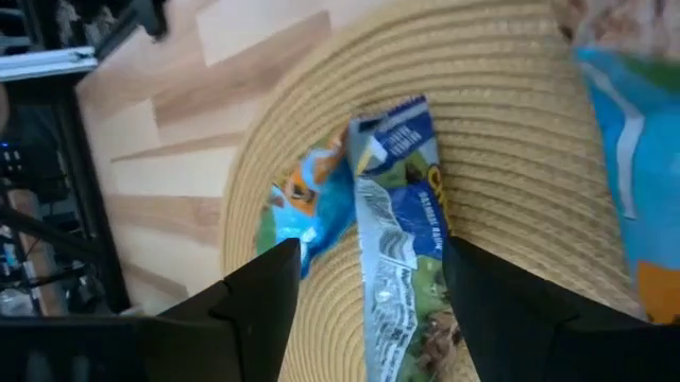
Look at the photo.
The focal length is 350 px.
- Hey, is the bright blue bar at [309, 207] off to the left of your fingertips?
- Yes.
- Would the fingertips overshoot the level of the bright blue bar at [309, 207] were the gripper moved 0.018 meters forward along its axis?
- No.
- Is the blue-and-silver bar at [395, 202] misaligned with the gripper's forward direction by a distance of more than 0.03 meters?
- No.
